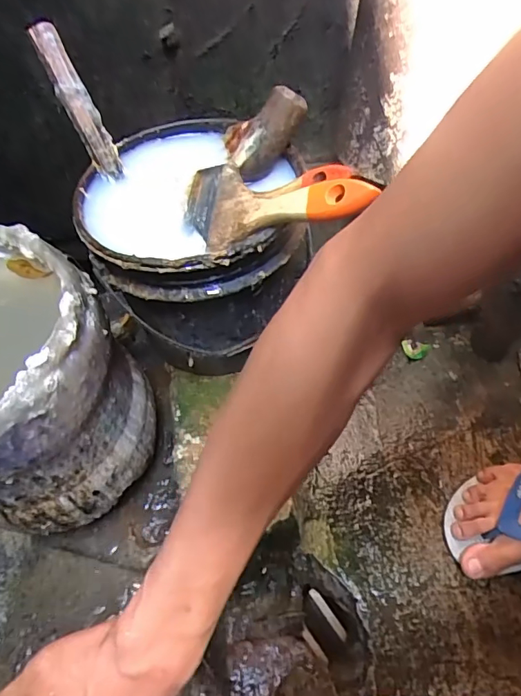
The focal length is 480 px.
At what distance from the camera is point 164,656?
0.892 feet

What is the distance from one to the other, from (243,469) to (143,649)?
11.9 cm

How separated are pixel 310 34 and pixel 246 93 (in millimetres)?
85

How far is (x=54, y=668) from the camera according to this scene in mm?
290

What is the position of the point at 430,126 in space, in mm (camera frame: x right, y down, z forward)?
(157, -204, 447)

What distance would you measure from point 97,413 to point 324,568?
0.270 meters

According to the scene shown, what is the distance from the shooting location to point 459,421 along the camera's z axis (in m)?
0.567

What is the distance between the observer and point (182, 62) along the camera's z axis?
495 millimetres

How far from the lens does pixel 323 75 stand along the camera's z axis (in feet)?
1.710

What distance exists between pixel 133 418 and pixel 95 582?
0.175m

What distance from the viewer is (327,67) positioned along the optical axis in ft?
1.682

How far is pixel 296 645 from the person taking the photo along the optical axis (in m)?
0.441

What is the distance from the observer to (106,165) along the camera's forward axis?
1.440 feet

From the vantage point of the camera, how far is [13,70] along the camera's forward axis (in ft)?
1.593

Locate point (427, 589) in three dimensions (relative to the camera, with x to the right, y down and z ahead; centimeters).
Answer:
(16.2, 23.3, 46.7)

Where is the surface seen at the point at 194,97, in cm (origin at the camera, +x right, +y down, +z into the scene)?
(-7.2, -27.1, 52.4)

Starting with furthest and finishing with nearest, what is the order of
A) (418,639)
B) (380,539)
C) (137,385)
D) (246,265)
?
(137,385), (380,539), (418,639), (246,265)

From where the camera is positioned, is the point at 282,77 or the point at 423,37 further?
the point at 282,77

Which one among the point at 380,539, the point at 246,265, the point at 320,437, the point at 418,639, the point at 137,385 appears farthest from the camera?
the point at 137,385

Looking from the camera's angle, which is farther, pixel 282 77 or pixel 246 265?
pixel 282 77

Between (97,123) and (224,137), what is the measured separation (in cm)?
11.7

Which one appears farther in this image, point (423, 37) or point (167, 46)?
point (167, 46)

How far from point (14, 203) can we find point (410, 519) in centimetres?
58.9
